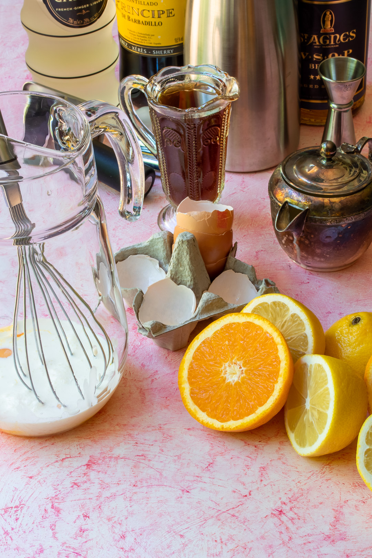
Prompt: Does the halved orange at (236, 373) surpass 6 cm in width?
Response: yes

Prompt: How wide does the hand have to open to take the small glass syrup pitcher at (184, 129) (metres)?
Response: 0.074 m, roughly.

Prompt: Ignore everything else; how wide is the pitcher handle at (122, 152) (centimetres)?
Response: My estimate is 1.6 cm.

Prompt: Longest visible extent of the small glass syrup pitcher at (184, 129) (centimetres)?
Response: It's about 13.1 cm long.

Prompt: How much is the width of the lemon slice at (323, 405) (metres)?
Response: I'd say 0.062 m.

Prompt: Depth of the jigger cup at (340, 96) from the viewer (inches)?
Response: Around 28.2 in.

